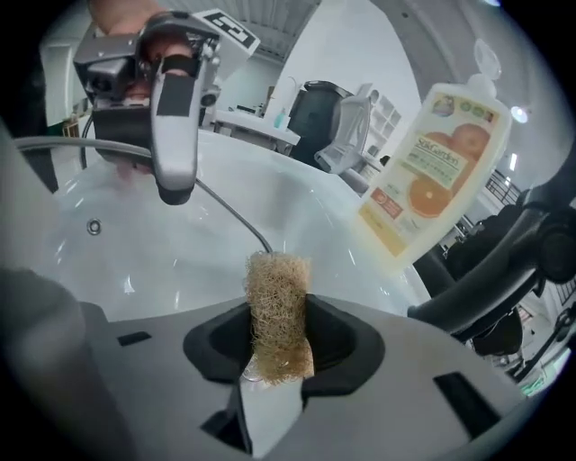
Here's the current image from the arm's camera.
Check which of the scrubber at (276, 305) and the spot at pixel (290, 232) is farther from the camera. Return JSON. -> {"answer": "spot at pixel (290, 232)"}
